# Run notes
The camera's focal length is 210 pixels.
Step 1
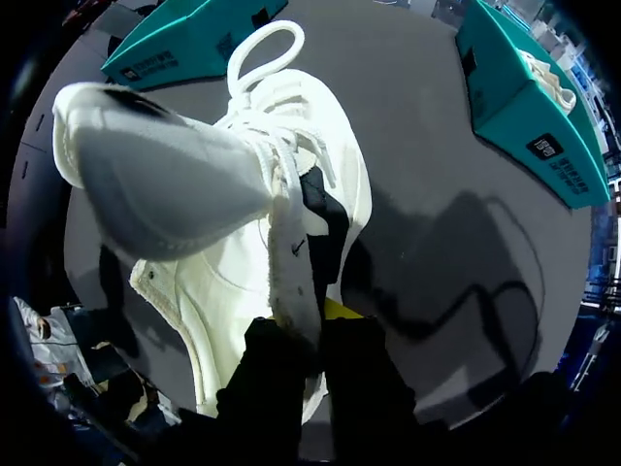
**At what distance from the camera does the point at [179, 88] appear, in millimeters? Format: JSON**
{"value_mm": 266}

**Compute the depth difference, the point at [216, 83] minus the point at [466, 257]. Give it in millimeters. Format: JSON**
{"value_mm": 56}

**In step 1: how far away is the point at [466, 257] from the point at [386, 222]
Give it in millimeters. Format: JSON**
{"value_mm": 116}

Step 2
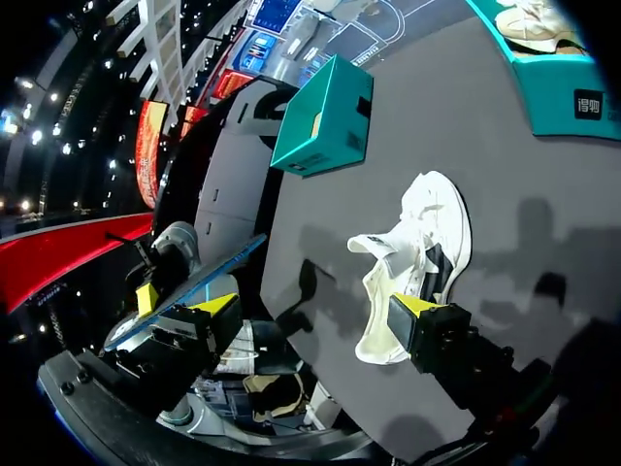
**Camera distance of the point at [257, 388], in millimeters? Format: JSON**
{"value_mm": 1428}

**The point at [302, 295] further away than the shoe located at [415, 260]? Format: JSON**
{"value": true}

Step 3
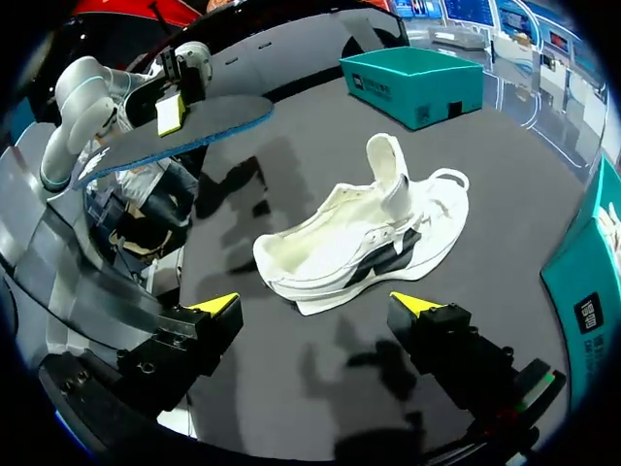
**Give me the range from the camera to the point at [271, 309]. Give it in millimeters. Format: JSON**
{"value_mm": 281}

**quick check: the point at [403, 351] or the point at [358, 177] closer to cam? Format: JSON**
{"value": "point at [403, 351]"}

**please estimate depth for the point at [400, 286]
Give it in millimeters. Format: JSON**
{"value_mm": 242}

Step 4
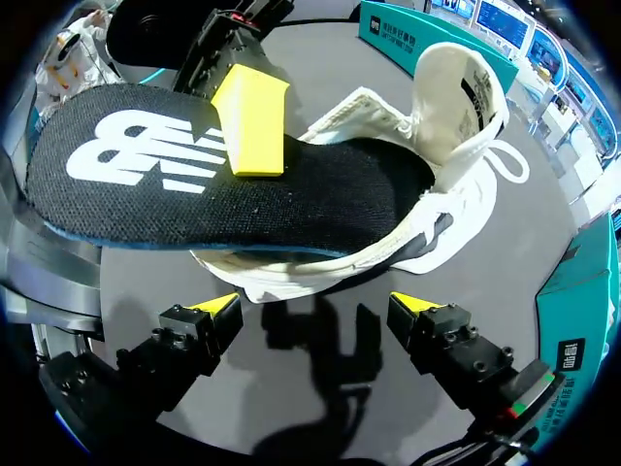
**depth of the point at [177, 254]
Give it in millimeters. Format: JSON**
{"value_mm": 188}

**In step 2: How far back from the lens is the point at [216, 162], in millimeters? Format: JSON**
{"value_mm": 2288}

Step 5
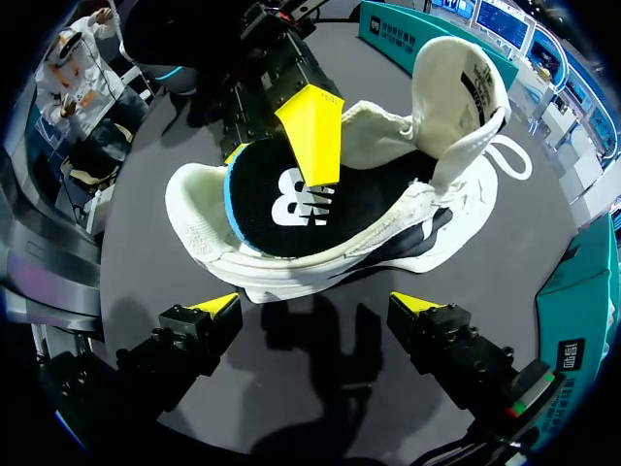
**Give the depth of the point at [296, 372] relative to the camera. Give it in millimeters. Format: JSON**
{"value_mm": 144}

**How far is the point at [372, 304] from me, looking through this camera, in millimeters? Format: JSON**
{"value_mm": 166}

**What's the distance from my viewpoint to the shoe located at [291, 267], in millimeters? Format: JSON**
{"value_mm": 97}

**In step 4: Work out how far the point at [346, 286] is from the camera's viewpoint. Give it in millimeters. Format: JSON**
{"value_mm": 173}

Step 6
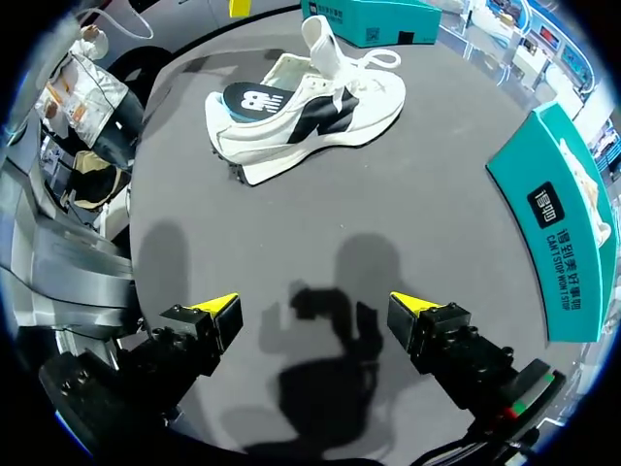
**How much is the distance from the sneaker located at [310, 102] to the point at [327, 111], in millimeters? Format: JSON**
{"value_mm": 26}

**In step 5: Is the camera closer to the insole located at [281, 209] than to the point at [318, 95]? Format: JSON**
{"value": false}

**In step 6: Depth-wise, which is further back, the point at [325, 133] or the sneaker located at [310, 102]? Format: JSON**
{"value": "point at [325, 133]"}

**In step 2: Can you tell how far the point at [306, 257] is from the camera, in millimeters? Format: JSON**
{"value_mm": 661}

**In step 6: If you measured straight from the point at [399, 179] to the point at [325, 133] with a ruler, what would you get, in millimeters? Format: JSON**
{"value_mm": 111}

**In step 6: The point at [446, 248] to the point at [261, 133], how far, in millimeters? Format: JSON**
{"value_mm": 252}

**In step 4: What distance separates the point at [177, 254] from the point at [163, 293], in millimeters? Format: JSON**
{"value_mm": 48}

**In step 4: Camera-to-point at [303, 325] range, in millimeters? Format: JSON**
{"value_mm": 161}

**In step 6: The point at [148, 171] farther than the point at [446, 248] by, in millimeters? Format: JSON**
{"value_mm": 97}

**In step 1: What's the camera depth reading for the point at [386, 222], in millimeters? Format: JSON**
{"value_mm": 213}

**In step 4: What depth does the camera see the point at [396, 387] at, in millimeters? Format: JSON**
{"value_mm": 132}

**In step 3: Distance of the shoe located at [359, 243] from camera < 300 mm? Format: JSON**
{"value": true}

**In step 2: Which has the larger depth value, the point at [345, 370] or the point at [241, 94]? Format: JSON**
{"value": "point at [241, 94]"}

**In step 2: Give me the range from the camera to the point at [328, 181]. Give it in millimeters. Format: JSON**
{"value_mm": 625}

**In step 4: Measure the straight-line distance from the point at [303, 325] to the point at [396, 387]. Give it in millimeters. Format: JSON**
{"value_mm": 109}

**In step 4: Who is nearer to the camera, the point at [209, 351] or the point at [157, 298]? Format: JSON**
{"value": "point at [209, 351]"}

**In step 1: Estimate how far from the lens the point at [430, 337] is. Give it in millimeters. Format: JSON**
{"value_mm": 195}

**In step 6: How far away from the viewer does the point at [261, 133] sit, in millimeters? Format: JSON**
{"value_mm": 197}

